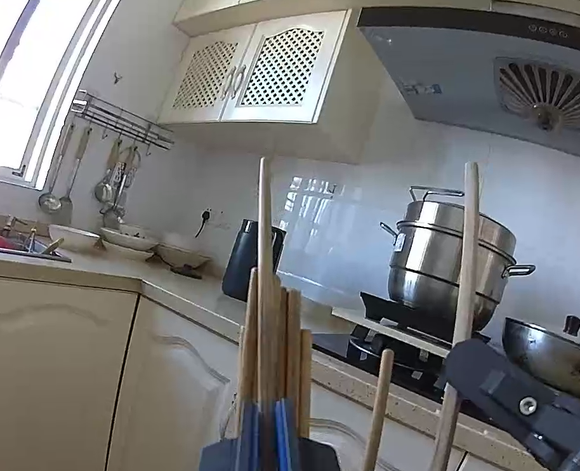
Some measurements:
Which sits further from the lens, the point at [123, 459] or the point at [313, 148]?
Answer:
point at [313, 148]
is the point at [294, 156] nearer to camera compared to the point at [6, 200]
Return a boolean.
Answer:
false
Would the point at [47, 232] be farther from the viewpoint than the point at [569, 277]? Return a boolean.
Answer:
true
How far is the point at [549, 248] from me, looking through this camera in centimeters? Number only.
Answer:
92.8
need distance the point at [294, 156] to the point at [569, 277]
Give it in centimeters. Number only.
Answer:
100.2
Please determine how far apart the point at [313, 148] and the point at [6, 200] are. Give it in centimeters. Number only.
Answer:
101.3
